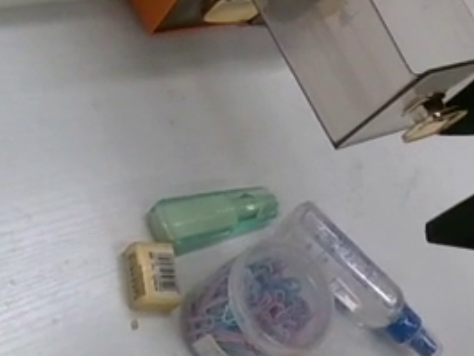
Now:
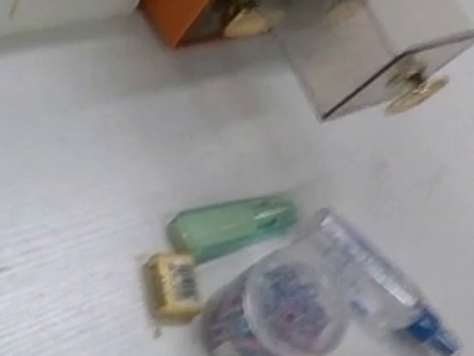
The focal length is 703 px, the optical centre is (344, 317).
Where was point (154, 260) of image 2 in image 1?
[133, 248]
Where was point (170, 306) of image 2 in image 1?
[149, 297]
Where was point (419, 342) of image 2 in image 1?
[398, 342]
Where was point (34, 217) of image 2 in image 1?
[7, 199]
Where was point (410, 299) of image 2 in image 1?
[391, 298]
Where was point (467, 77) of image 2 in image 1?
hidden
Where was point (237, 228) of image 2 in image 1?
[217, 219]
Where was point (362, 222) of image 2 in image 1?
[342, 220]
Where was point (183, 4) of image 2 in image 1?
out of view
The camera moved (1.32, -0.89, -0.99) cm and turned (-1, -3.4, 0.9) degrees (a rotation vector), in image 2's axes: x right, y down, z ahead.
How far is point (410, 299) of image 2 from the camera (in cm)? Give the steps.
In image 1: (391, 298)
Lens distortion: small
Without the rotation = (391, 298) rotated by (1, 3.4, -0.9) degrees = (433, 284)
Parallax in x = 433 − 410 = 23 px
Pixels from centre = 433 − 344 = 89 px
Depth = (focal length × move right − pixels from centre × move ahead) ÷ parallax = (703 × 1.32 − 89 × (-0.99)) ÷ 23 = (927.96 − (-88.11)) ÷ 23 = 1016.07 ÷ 23 = 44.2 cm
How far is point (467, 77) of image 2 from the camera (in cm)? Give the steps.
In image 1: hidden, so can't triangulate
Depth ≈ 61.8 cm
